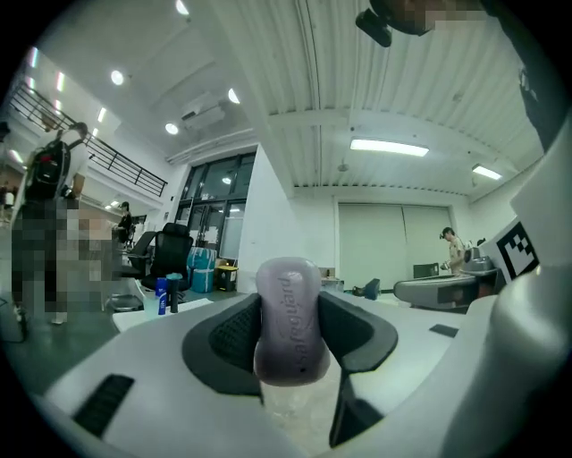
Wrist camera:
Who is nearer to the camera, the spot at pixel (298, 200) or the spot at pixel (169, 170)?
The spot at pixel (298, 200)

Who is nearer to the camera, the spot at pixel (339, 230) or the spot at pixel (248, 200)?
The spot at pixel (339, 230)

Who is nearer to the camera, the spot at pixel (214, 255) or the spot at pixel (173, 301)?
The spot at pixel (173, 301)

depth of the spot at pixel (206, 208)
Around 4.10 meters

